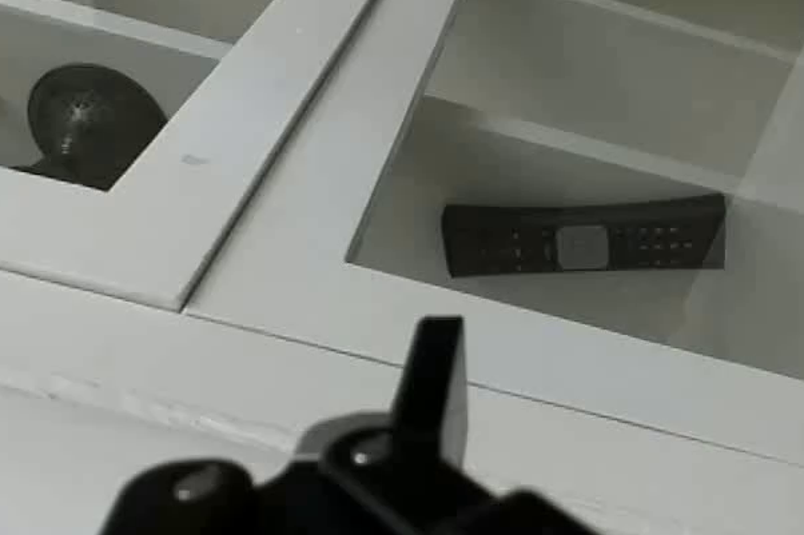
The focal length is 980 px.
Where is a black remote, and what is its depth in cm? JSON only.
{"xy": [664, 232], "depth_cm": 56.6}
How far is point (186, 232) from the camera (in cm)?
36.8
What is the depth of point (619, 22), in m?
0.73
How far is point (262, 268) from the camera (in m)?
0.36
